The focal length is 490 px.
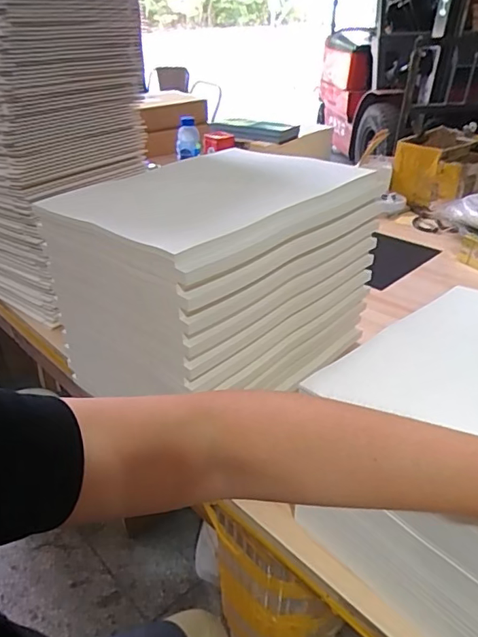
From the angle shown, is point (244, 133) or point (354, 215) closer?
point (354, 215)

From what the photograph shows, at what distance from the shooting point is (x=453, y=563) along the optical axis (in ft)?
1.199

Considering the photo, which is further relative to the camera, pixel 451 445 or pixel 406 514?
pixel 406 514

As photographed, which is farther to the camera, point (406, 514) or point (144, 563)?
point (144, 563)

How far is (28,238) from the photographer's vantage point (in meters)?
0.783

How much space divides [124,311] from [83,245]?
0.089 m

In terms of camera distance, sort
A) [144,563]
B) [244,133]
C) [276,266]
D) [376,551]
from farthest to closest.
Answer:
[244,133] → [144,563] → [276,266] → [376,551]

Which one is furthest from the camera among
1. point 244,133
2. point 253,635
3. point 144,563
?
point 244,133

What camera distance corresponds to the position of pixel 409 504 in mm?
306

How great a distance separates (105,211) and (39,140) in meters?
0.272

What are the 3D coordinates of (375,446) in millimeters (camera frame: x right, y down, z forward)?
(85, 80, 308)

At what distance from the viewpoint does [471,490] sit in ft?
0.950

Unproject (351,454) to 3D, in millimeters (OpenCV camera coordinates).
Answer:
(71, 86, 310)

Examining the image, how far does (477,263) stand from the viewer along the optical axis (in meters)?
1.039

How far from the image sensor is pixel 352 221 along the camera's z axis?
2.144 feet

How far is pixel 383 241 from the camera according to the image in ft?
3.899

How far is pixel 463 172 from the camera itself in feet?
3.998

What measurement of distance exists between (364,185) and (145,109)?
4.466 feet

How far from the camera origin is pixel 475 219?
1086 mm

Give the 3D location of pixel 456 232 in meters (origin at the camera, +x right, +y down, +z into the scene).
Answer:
(0.498, -0.195, 1.168)

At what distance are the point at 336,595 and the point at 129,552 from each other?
104.2 cm

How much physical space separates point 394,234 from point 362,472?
0.998 m

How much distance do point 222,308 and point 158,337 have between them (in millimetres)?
77
